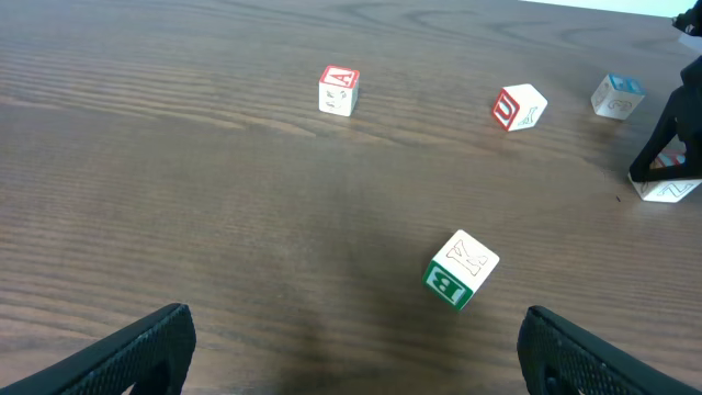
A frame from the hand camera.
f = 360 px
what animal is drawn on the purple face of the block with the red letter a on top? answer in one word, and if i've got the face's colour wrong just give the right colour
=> white
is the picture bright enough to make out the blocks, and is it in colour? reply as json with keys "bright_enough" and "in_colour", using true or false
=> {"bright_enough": true, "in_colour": true}
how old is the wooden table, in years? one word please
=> unknown
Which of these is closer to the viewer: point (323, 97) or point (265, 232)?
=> Point (265, 232)
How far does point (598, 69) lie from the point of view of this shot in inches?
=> ~16.5 in
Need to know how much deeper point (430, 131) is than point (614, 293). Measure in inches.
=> ~3.5 in
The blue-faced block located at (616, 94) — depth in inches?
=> ~13.4 in
